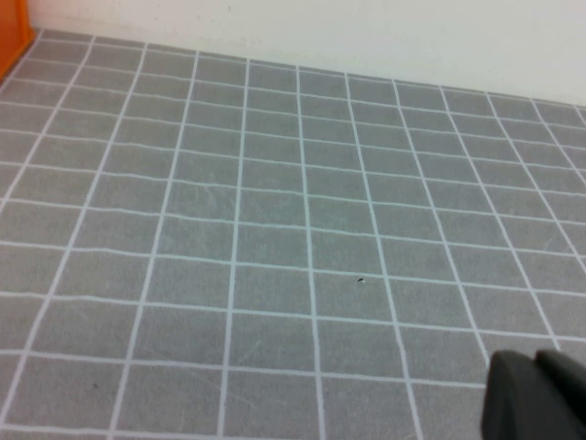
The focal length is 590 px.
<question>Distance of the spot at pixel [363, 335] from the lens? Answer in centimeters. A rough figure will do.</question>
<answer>35 centimetres</answer>
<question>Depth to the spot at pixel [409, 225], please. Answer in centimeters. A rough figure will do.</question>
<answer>44 centimetres</answer>
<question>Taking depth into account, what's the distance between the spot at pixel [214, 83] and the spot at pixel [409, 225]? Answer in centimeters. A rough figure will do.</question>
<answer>24 centimetres</answer>
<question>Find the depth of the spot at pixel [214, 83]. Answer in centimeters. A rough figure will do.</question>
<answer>55 centimetres</answer>
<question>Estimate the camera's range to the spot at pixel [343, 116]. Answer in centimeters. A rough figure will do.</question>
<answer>55 centimetres</answer>
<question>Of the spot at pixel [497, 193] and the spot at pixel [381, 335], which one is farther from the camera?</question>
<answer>The spot at pixel [497, 193]</answer>
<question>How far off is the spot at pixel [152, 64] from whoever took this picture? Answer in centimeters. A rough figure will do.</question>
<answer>56 centimetres</answer>
